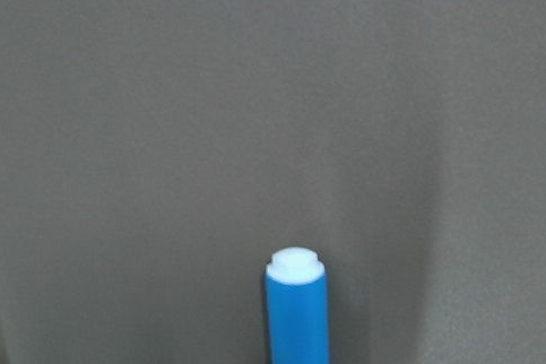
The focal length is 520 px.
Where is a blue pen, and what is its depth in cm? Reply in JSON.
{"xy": [296, 292], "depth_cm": 12.9}
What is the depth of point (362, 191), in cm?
13.7
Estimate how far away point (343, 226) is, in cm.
14.0
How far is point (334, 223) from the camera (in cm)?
14.0
